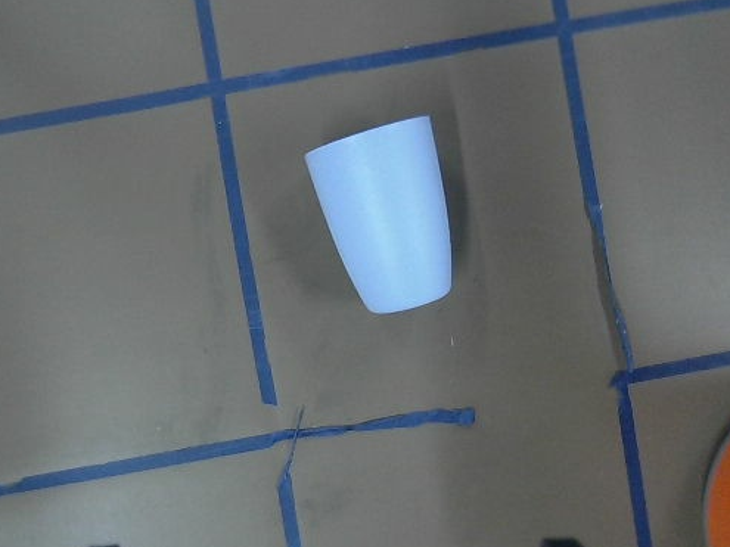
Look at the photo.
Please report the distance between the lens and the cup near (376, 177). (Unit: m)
About 0.390 m.
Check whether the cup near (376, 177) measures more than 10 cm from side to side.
No
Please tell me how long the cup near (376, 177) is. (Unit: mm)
Somewhere around 104 mm.
